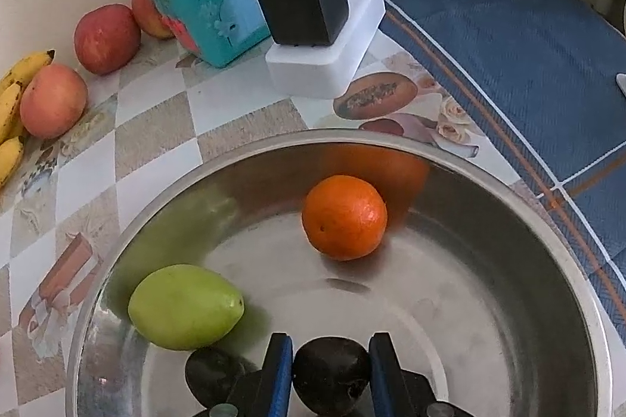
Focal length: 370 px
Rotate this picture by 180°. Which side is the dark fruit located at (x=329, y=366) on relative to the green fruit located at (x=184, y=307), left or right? left
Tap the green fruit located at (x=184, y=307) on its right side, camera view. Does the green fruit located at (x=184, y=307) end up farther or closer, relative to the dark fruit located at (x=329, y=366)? farther
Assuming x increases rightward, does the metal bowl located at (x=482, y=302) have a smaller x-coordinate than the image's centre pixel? no
